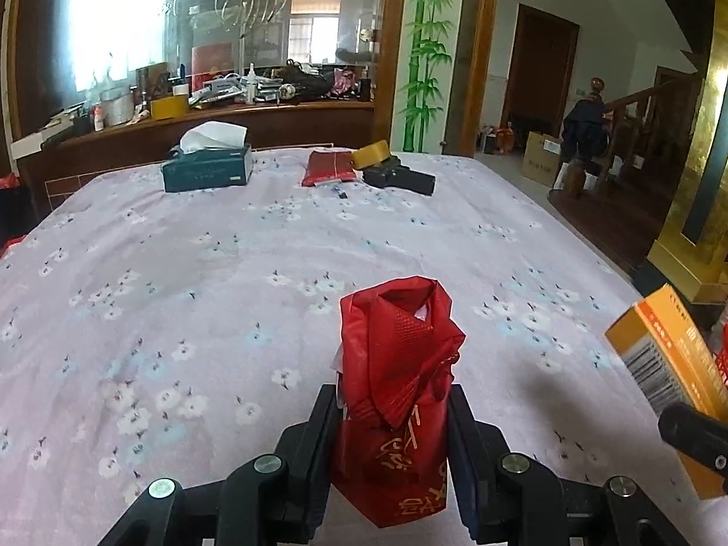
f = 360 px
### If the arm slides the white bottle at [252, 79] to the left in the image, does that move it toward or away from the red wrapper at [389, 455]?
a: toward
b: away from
b

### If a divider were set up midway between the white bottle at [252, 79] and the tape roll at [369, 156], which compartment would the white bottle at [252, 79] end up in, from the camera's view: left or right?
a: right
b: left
b

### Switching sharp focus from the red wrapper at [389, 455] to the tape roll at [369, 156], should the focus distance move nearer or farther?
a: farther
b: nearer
a

